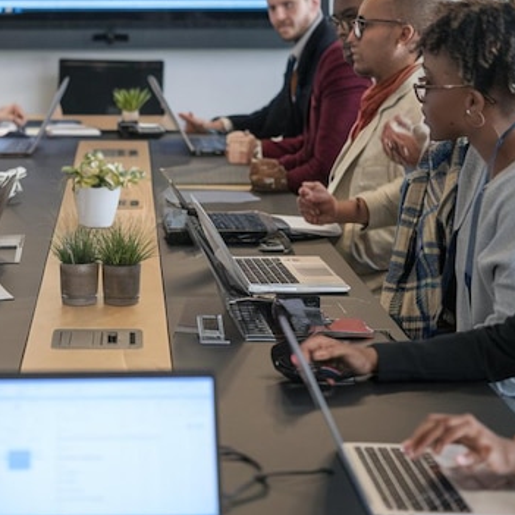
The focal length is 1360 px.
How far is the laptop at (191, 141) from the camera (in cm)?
509.0
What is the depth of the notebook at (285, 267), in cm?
287.1
